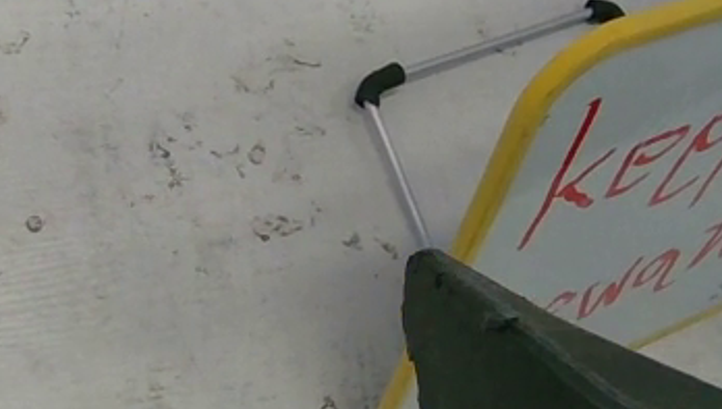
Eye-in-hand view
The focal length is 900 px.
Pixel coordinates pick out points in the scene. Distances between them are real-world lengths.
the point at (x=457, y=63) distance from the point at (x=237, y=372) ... 17.8 centimetres
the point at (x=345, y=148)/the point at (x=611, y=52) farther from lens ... the point at (x=345, y=148)
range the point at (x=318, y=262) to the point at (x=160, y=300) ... 7.0 centimetres
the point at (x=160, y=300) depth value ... 35.3 centimetres
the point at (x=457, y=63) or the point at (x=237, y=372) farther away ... the point at (x=457, y=63)
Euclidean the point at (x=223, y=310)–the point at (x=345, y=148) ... 9.1 centimetres
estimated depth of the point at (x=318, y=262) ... 38.4 centimetres
